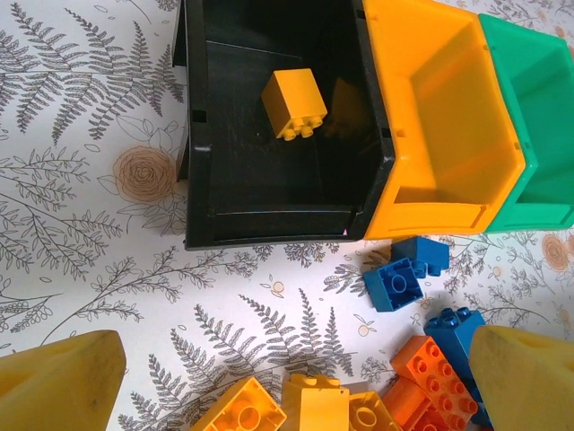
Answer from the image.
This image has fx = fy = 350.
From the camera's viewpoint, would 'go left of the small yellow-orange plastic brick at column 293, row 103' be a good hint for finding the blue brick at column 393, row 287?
no
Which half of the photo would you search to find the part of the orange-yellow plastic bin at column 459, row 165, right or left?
right
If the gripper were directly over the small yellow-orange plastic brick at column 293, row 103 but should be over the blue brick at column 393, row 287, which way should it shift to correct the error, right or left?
right
